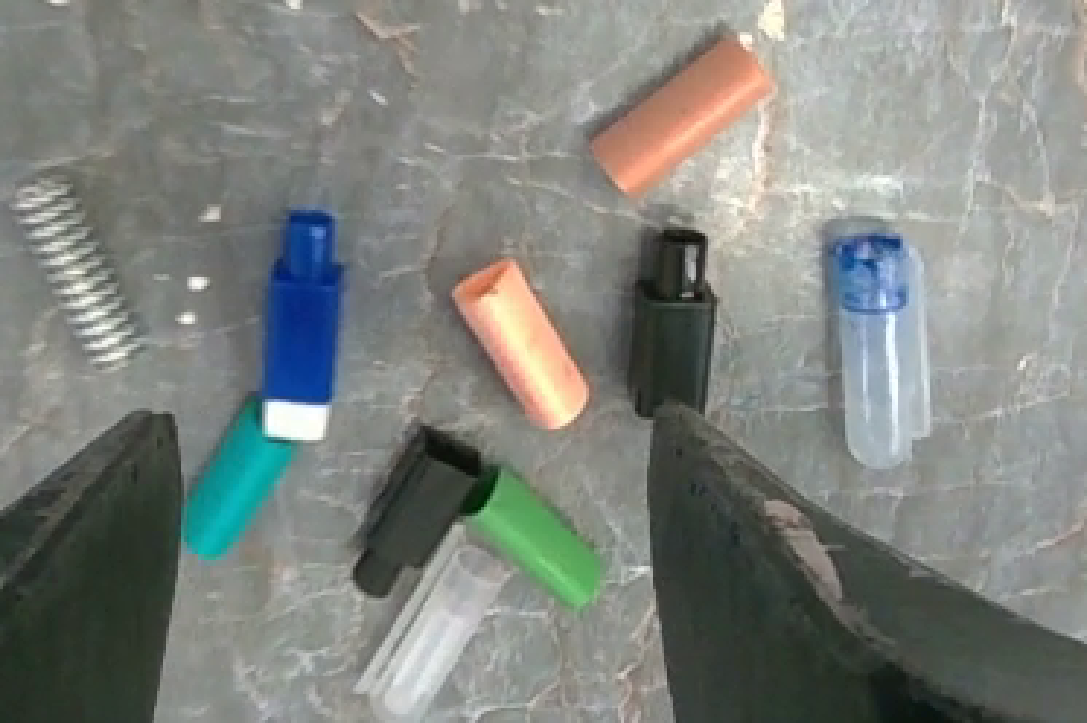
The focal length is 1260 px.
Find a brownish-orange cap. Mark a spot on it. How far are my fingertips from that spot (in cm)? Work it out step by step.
Where the fingertips would meet: at (410, 436), depth ≈ 14.9 cm
Brownish-orange cap: at (496, 301), depth ≈ 22.0 cm
Forward = object depth − fingertip depth = 22.0 − 14.9 = 7.1 cm
Right of the fingertips ≈ 1.4 cm
Down from the fingertips ≈ -1.4 cm
Distance = √(forward² + right² + down²) = √(7.1² + 1.4² + (-1.4)²) = 7.4 cm
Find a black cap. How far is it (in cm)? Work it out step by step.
Position in the image: (429, 485)
Edge pixels: (372, 592), (456, 438)
Apparent size = √((456 − 372)² + (592 − 438)²) = 175 px
True size ≈ 3.5 cm
Depth = focal length × true size ÷ apparent size = 1260 × 3.5 ÷ 175 = 25.2 cm
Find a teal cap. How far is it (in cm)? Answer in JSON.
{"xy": [231, 491], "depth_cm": 23.6}
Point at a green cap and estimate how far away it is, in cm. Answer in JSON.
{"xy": [514, 520], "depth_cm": 23.7}
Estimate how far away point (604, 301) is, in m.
0.231
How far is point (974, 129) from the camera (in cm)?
21.8
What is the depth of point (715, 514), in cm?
11.3
